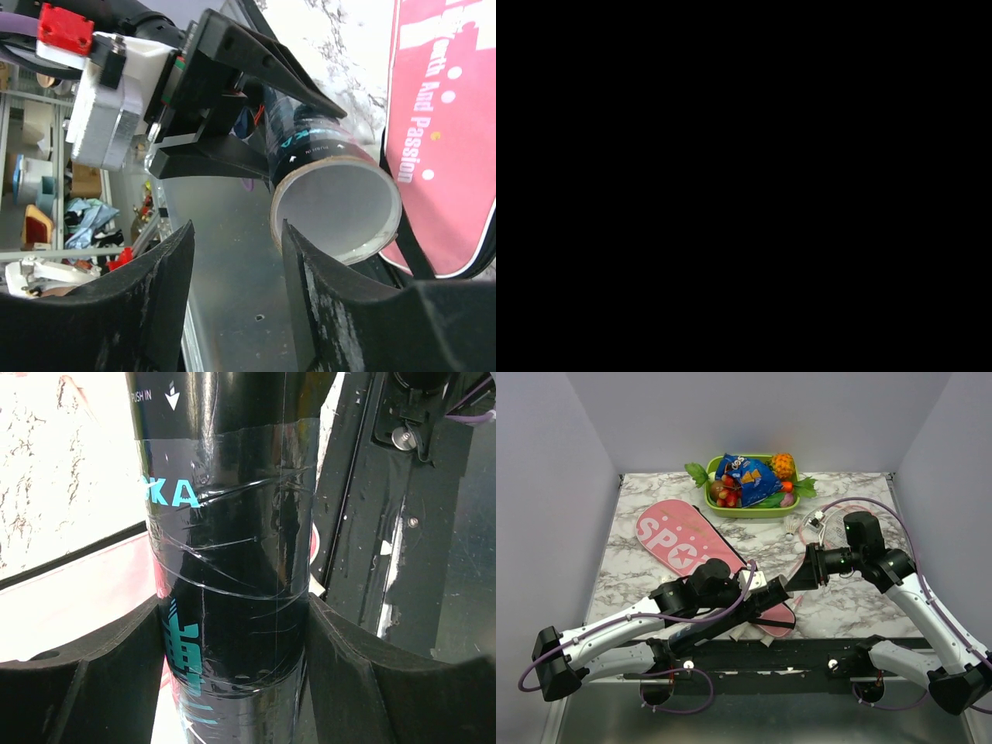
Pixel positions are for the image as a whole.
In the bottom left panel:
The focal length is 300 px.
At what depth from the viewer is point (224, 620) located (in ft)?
0.343

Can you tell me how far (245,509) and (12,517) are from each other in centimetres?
33.4

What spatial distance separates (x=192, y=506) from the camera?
93 millimetres

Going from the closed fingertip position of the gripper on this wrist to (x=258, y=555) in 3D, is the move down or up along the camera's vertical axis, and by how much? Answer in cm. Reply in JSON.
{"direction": "up", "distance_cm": 2.1}

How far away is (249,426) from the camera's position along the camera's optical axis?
0.083 meters

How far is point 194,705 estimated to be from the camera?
120mm

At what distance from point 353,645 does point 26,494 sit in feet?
1.208

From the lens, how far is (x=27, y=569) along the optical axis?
306mm

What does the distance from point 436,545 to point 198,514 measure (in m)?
0.324

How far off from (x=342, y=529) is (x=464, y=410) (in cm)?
21.2

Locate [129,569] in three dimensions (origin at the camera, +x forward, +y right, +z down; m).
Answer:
(0.283, -0.112, 0.008)

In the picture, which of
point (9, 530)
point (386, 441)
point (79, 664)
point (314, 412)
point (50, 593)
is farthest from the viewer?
point (386, 441)

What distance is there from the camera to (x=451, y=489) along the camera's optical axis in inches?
13.47

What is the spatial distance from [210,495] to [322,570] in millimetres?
254

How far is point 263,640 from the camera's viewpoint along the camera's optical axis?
0.109 metres

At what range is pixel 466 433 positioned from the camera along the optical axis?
354 mm

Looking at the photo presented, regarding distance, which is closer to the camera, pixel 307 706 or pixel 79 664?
pixel 79 664

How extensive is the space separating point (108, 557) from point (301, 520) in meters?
0.242

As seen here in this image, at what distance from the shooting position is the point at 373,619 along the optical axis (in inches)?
12.44

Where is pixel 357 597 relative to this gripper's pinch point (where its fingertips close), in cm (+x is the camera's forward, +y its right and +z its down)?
(17.1, 11.9, 1.9)

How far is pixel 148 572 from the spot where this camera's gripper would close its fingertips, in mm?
156

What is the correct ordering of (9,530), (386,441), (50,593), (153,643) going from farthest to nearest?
(386,441) > (9,530) > (50,593) > (153,643)

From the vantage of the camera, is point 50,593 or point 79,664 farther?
point 50,593

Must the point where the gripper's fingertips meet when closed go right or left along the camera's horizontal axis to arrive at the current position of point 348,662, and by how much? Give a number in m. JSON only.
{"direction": "right", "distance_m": 0.032}

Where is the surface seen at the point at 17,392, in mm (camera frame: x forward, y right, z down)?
(336, -259, -189)

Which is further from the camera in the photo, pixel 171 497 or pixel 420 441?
pixel 420 441

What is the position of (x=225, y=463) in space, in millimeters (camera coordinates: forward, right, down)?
(87, -7, -28)
